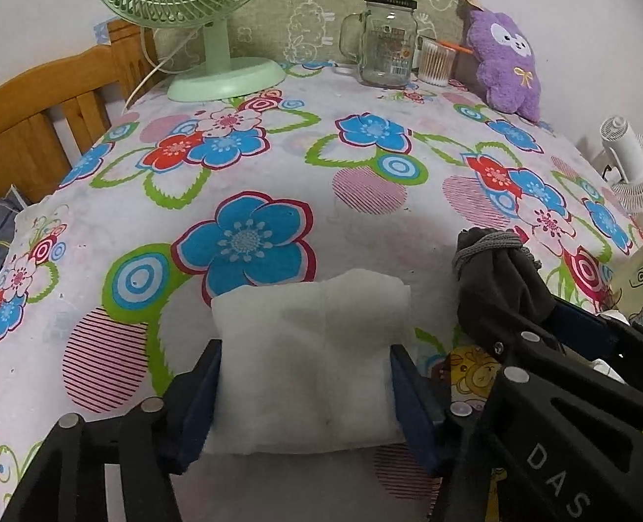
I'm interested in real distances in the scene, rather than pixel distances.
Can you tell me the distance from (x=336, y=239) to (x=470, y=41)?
0.477m

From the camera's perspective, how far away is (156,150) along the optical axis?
0.799 feet

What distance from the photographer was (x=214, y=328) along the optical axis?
137 millimetres

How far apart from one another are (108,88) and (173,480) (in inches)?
24.98

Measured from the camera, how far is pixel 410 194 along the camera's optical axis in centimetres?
21.1

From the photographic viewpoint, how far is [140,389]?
113 millimetres

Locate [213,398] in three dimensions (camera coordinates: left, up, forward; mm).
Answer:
(37, -47, 92)

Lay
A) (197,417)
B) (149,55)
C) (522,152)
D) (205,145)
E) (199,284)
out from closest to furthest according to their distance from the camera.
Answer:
1. (197,417)
2. (199,284)
3. (205,145)
4. (522,152)
5. (149,55)

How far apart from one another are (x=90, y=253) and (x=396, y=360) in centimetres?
19.6

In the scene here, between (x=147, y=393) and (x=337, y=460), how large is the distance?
8.9 centimetres

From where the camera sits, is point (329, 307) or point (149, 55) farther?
point (149, 55)

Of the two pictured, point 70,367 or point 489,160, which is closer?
point 70,367

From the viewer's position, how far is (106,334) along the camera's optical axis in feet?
0.420

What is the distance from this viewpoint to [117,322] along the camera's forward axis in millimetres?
133

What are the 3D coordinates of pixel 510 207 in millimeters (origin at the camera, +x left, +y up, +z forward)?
(-156, 45, 213)

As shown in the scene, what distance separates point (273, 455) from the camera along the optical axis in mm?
102

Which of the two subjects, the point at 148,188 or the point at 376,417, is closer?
the point at 376,417

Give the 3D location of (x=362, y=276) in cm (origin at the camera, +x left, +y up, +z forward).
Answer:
(-1.6, -0.6, 11.6)

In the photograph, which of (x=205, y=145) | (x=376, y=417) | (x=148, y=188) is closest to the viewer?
(x=376, y=417)

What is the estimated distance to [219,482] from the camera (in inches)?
3.62

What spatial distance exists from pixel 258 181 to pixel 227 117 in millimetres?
133

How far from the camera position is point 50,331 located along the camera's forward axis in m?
0.123
